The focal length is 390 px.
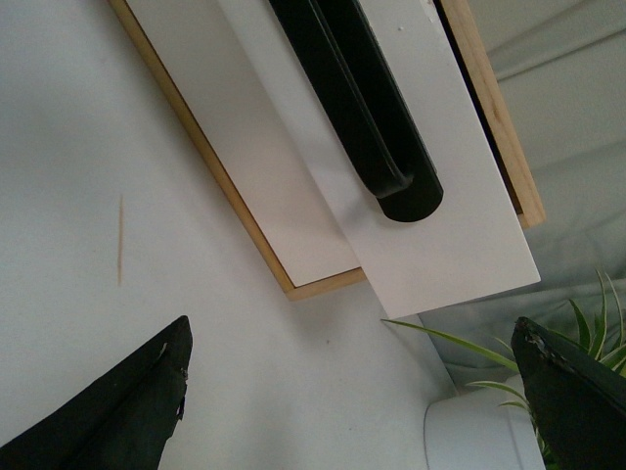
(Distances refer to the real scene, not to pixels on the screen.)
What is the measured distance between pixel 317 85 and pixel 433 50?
48 millimetres

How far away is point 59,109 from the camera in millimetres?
221

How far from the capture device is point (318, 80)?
14.7 cm

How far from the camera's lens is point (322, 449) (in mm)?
316

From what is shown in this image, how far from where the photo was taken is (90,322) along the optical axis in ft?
0.643

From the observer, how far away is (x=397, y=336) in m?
0.529

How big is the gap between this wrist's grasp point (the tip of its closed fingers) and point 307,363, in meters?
0.252

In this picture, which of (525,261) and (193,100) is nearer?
(525,261)

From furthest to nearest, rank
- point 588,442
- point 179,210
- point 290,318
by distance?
point 290,318 > point 179,210 > point 588,442

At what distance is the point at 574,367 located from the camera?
0.079m

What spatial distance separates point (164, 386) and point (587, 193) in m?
0.539

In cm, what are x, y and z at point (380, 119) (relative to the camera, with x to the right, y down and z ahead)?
(2.7, -4.8, 15.6)

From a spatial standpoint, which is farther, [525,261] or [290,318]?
[290,318]

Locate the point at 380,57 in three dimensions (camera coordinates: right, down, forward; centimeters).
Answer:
(2.6, -7.0, 14.9)

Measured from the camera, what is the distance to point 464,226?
6.95 inches

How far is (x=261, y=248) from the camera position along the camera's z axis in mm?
327

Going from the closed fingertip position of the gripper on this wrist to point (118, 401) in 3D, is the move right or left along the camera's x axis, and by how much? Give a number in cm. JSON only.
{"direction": "left", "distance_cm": 4.3}

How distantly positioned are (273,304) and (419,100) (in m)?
0.212

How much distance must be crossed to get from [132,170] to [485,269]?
0.216 m

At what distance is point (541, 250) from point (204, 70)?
18.75 inches

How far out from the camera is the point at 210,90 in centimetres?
28.0

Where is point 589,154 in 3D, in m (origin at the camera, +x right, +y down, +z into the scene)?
(0.317, -0.098, 0.443)

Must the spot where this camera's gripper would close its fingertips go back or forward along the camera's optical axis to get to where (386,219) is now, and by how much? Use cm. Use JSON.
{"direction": "forward", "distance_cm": 8.7}

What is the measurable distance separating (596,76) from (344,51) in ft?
1.295

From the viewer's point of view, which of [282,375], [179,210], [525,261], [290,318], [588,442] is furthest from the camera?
[290,318]

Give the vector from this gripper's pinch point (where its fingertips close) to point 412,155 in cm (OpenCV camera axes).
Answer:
(3.3, -5.7, 6.1)
